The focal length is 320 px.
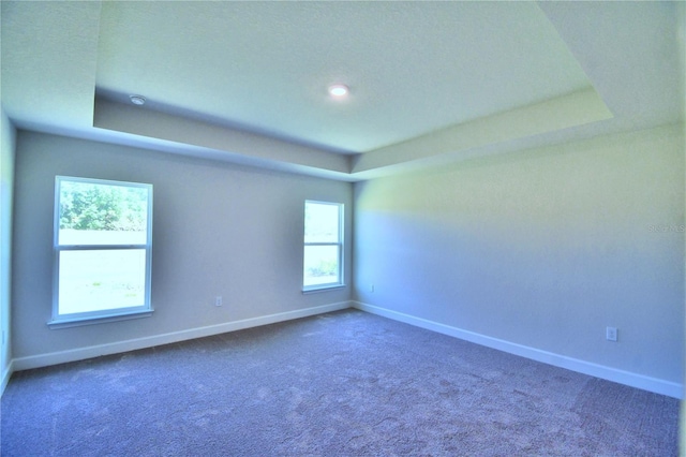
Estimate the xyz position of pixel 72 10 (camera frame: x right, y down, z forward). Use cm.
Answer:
(-119, -96, 140)

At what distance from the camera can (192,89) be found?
2.63m

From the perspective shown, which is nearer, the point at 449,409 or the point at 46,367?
the point at 449,409

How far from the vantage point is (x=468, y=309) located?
399cm

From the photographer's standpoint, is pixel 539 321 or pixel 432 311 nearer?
pixel 539 321

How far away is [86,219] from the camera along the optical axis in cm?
330

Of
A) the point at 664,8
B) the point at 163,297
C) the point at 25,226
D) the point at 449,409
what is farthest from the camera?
the point at 163,297

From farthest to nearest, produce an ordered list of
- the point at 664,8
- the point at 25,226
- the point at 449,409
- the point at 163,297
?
the point at 163,297 → the point at 25,226 → the point at 449,409 → the point at 664,8

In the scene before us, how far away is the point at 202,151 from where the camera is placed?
3.66 m

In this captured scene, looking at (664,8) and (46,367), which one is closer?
(664,8)

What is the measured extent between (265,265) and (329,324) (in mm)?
1260

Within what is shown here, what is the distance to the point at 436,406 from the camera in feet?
8.02

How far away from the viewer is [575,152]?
3.13m

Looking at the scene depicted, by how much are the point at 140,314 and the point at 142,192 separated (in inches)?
54.5

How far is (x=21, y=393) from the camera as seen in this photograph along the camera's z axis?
2.53m

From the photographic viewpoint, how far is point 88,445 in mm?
1947

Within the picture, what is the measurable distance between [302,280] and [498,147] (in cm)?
327

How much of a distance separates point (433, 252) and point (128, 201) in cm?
381

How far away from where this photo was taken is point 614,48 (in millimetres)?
1667

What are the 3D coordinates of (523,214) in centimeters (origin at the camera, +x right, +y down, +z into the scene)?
(200, -16, 352)

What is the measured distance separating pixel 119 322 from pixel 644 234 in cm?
518

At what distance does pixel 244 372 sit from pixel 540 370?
9.36 ft

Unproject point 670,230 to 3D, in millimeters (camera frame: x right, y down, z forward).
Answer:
(2734, 13, 2652)
